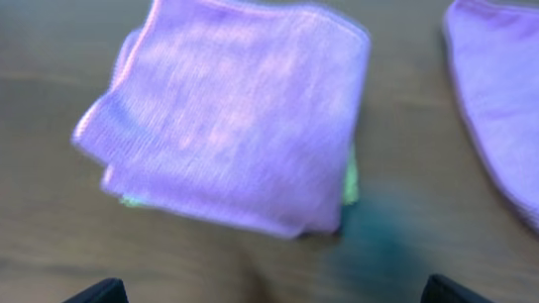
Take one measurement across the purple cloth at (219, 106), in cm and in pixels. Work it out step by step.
Real size ≈ 14.5 cm
Edges: (111, 87), (353, 131)
Size in pixels = √((353 - 111)² + (131 - 87)²) = 246 px
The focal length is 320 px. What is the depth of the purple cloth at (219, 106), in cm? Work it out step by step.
Depth = focal length × real size / size in pixels = 320 × 14.5 / 246 = 18.9 cm
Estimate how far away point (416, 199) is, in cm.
23.1
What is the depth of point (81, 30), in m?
0.408
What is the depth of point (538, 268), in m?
0.196
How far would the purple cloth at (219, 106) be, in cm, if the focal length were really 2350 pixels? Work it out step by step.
Depth = focal length × real size / size in pixels = 2350 × 14.5 / 246 = 138.5 cm
